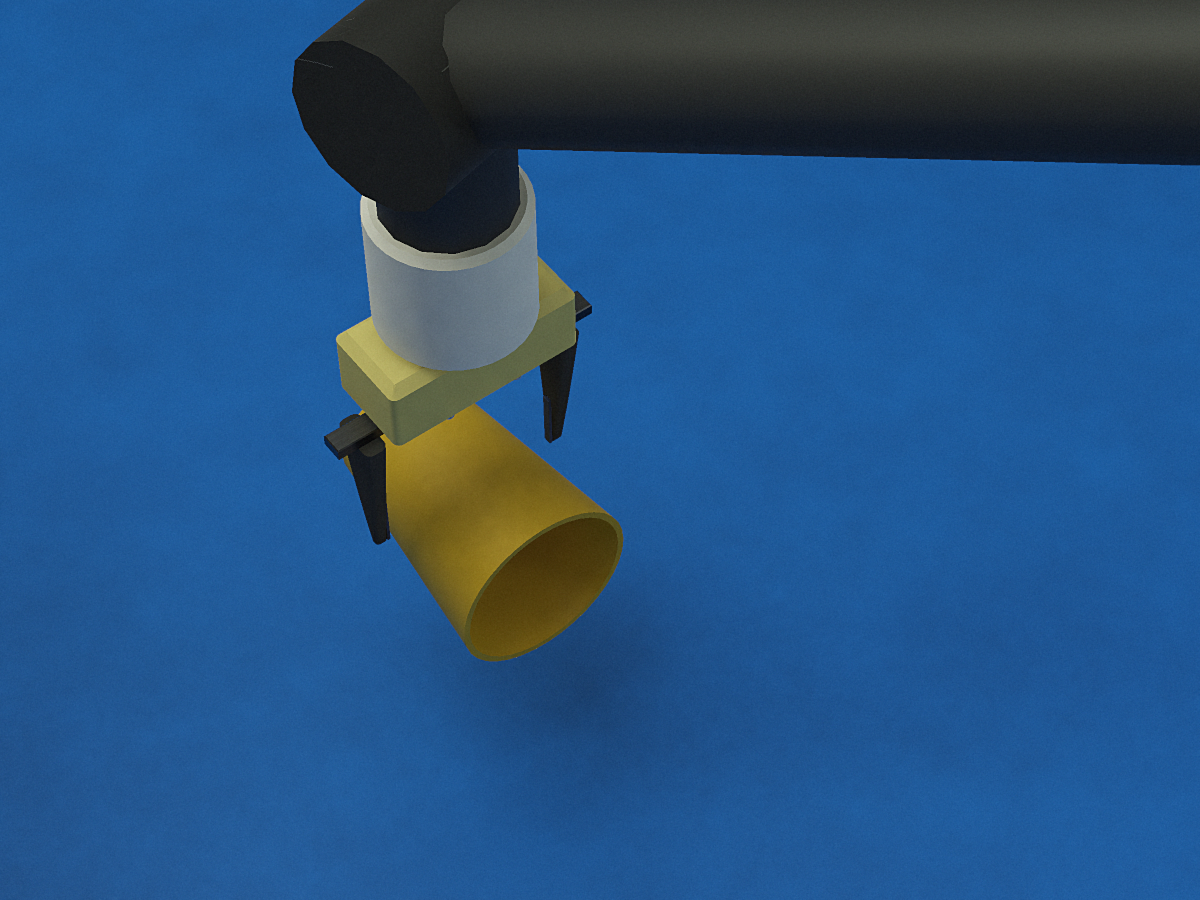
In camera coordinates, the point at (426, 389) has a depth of 3.9 ft.
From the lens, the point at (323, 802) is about 4.5 ft away.
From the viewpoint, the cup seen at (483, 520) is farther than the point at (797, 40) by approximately 1.0 ft.
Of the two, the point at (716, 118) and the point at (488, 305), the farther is the point at (488, 305).
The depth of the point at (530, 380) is 5.1 ft.
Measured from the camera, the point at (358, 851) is 4.4 ft away.
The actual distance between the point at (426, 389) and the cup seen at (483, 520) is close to 0.3 ft.
